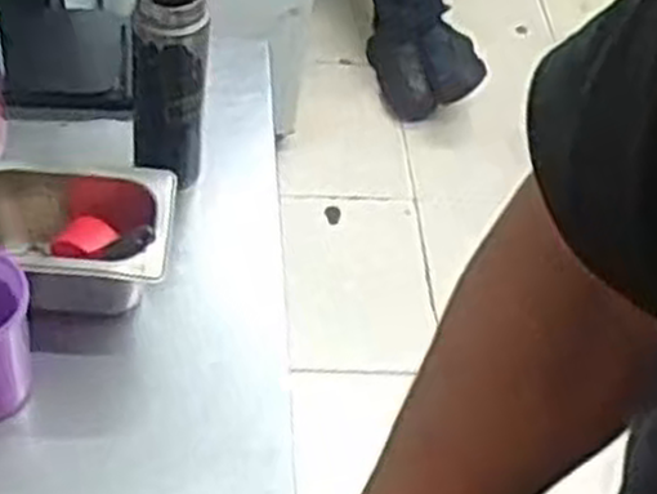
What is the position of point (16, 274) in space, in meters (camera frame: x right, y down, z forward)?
(-0.231, 0.020, 0.748)

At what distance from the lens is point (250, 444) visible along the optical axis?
81.1cm

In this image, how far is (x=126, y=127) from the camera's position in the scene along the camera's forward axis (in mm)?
1001

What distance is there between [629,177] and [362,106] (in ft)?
5.743

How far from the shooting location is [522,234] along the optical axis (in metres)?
0.496

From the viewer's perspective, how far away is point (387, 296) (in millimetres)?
1951

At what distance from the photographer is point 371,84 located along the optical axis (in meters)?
2.149

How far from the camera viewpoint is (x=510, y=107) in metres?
2.164

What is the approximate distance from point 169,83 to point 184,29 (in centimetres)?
6.3

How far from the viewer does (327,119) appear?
2047mm

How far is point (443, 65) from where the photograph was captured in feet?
7.178

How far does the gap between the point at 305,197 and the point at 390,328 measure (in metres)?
0.297

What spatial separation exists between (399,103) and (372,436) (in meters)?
0.762

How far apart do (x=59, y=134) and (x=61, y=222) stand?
16.3 centimetres

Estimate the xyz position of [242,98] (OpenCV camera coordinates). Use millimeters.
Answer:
(-89, -154, 1059)

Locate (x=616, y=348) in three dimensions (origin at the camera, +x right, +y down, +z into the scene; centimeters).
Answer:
(12.1, 4.2, 45.3)

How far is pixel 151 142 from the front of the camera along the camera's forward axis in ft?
2.961

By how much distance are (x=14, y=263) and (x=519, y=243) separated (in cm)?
41.3
